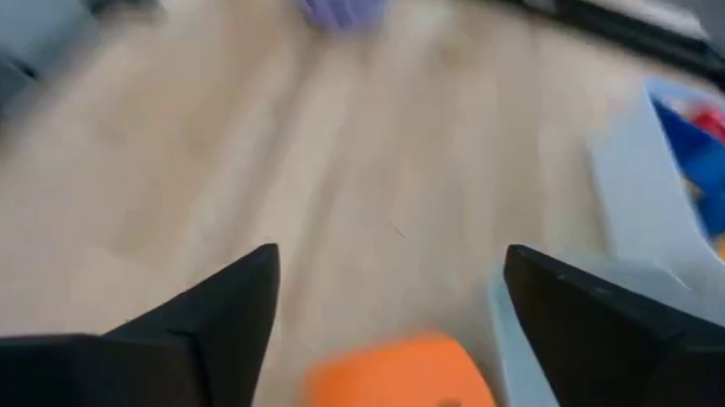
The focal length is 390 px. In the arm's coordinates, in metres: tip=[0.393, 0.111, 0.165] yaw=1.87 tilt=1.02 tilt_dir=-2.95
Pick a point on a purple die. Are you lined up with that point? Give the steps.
Purple die: at (338, 0)
Spot straight below the gripper: (333, 374)
Gap right in the image ≈ -0.017 m
Gap up in the image ≈ 0.326 m
Image right, in the arm's axes = (cos(yaw), sin(yaw)) = (cos(1.87), sin(1.87)) = (-0.295, 0.956)
Image up, in the arm's axes = (-sin(yaw), cos(yaw)) = (-0.956, -0.295)
Move = gap right × image right + gap up × image up = -0.017 × (-0.295, 0.956) + 0.326 × (-0.956, -0.295) = (-0.307, -0.112) m
Target = tip + move = (0.393, 0.111) + (-0.307, -0.112) = (0.086, -0.001) m
Distance to move = √((-0.307)² + (-0.112)²) = 0.327 m
Lined up (within 0.02 m)? 0.327 ≥ 0.02, so no
